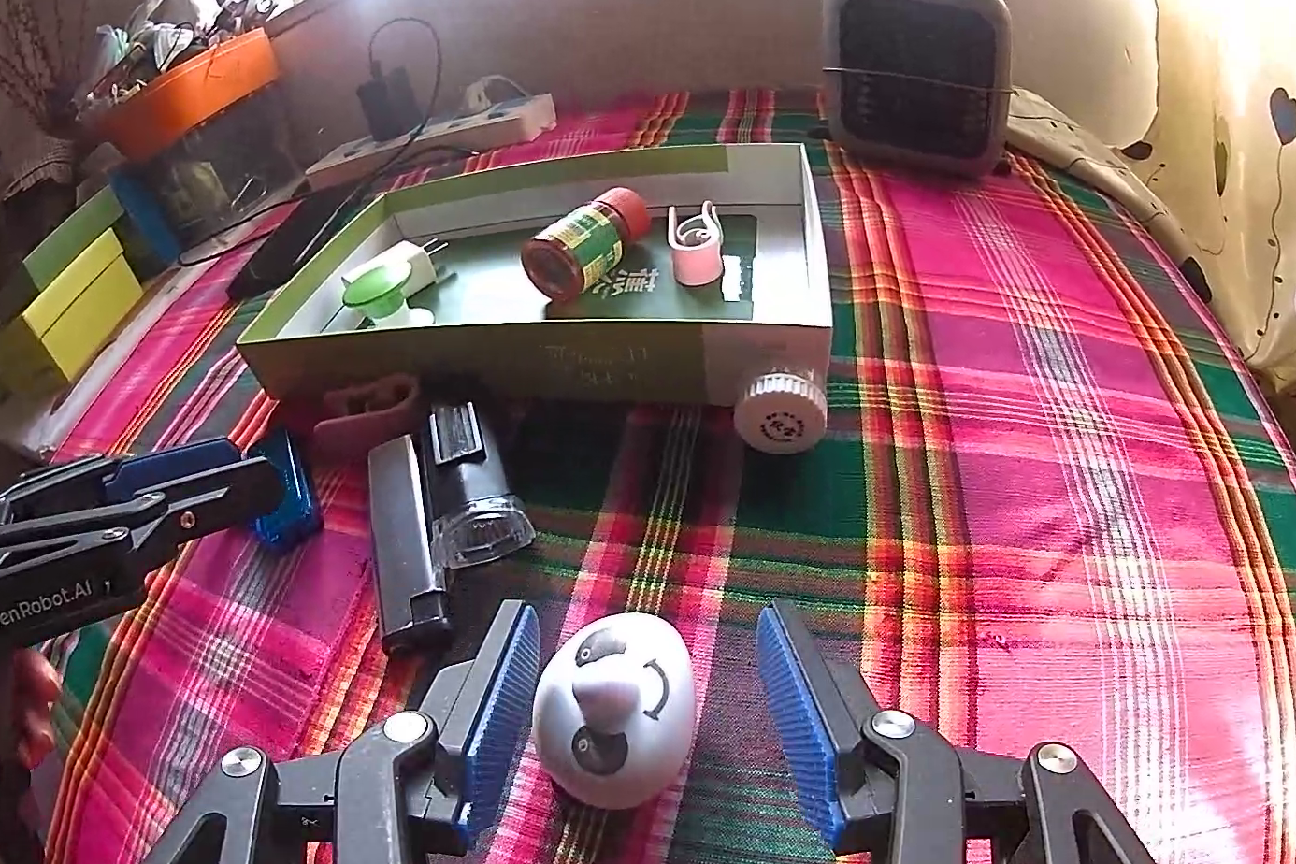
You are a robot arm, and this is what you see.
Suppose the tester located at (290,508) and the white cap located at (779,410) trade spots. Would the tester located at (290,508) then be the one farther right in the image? yes
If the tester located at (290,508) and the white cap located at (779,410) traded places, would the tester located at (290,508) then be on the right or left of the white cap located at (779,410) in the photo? right
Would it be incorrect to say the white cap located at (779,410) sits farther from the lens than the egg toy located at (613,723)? no
